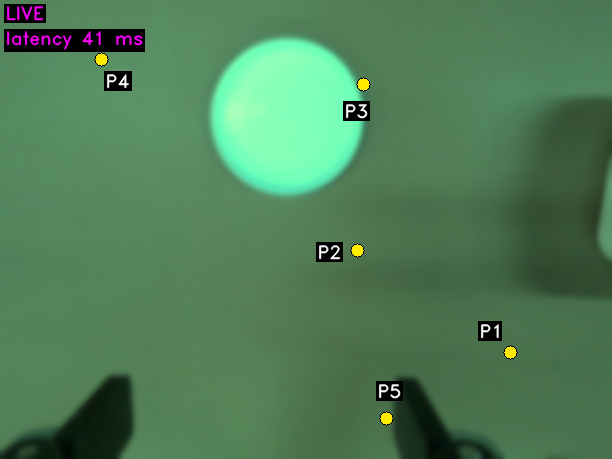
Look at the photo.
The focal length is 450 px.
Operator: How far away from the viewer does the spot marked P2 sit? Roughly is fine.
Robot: 23 inches.
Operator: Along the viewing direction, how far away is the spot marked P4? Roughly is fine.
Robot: 21 inches.
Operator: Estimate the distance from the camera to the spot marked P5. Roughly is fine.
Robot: 25 inches.
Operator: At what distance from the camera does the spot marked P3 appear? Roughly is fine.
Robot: 22 inches.
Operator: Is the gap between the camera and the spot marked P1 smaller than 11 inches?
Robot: No.
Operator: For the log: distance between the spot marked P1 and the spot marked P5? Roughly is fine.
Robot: 8 inches.
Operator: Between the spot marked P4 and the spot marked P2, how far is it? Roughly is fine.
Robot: 16 inches.
